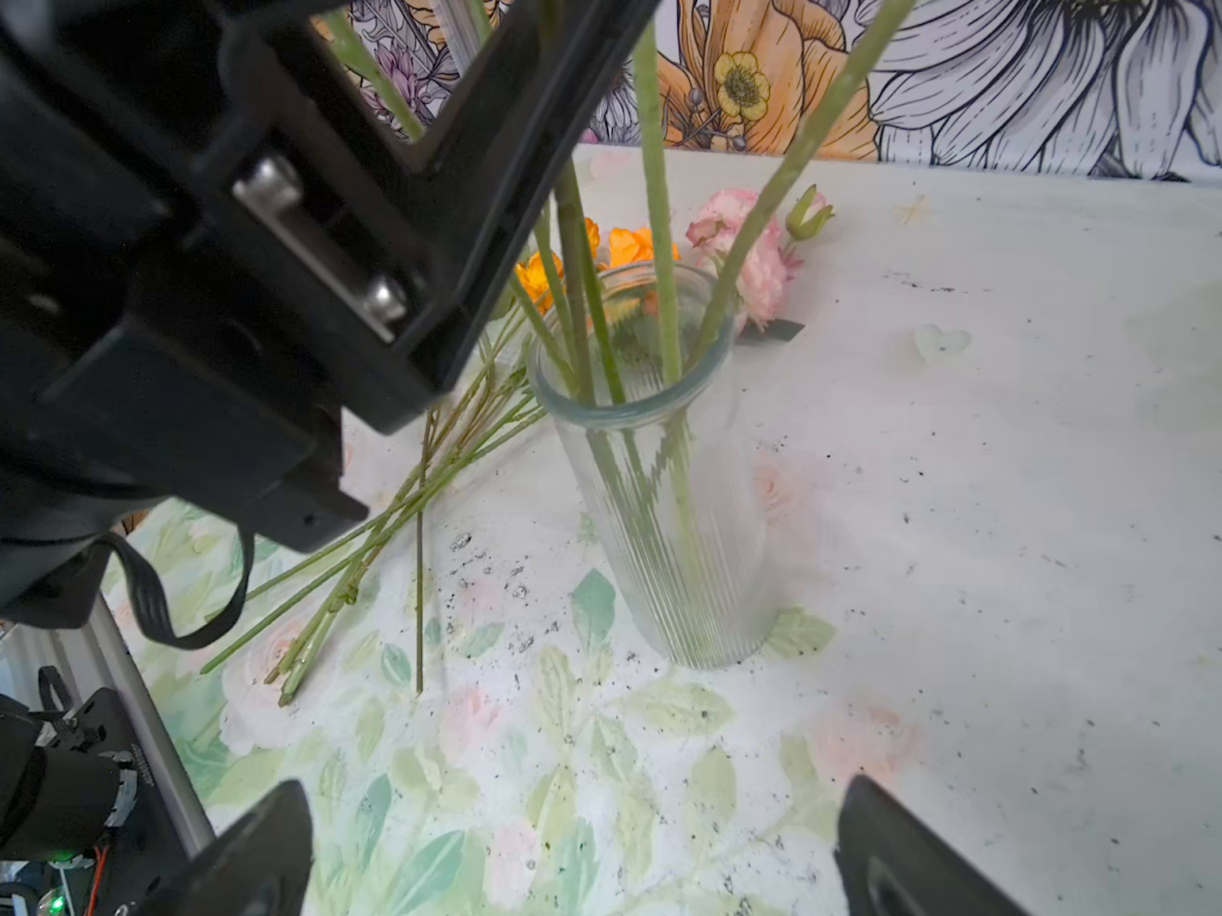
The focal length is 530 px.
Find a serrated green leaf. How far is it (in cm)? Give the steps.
Pixel: (422, 880)
Opposite edges: (388, 907), (462, 846)
Size in pixels = √((462 − 388)² + (907 − 846)²) = 96 px
Actual size ≈ 5.2 cm
Distance = focal length × actual size ÷ size in pixels = 530 × 5.2 ÷ 96 = 28.7 cm
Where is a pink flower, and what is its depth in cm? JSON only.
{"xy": [517, 844], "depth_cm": 29.4}
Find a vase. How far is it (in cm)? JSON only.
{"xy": [654, 441], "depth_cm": 16.6}
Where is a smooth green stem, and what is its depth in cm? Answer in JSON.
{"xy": [670, 335], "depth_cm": 18.6}
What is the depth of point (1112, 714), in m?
0.239
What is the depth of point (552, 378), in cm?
17.7
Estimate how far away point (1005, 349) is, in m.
0.342
